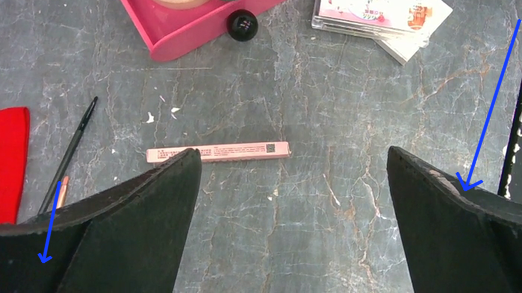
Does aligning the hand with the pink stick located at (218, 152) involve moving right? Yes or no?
no
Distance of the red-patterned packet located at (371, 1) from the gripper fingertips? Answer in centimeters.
Distance is 22.7 centimeters.
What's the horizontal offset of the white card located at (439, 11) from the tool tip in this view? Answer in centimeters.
15.2 centimeters right.
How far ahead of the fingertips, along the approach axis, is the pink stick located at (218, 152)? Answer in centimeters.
Estimated 8.1 centimeters.
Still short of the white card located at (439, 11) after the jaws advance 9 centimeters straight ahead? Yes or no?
yes
